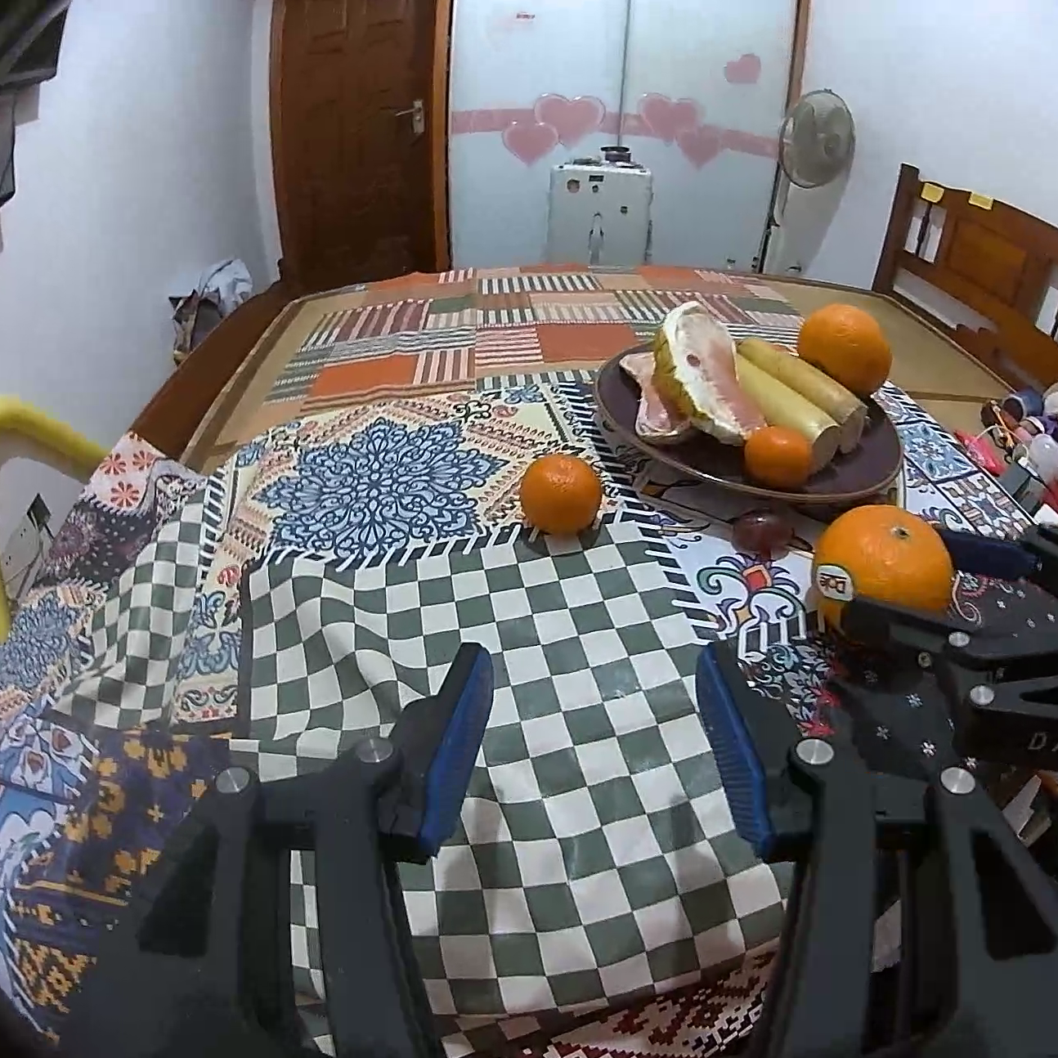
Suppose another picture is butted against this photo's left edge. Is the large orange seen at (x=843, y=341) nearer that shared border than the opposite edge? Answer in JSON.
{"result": "no"}
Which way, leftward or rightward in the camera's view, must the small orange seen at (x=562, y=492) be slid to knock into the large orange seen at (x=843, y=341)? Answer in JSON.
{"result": "rightward"}
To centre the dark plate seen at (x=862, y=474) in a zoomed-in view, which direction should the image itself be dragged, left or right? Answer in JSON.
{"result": "left"}
